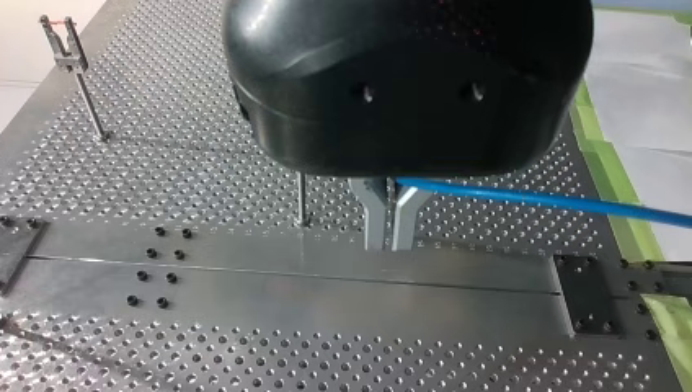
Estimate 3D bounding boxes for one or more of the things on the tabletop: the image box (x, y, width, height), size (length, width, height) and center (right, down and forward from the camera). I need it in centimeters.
metal post: [297, 172, 11, 55]; [3.5, 1.0, 4.6]; [-5.1, 0.5, 57.8] cm

